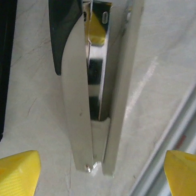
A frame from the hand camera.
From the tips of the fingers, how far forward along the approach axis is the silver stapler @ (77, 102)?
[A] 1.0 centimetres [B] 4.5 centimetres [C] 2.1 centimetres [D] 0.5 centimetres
[B]

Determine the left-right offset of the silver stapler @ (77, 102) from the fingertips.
Left: 2.0 centimetres

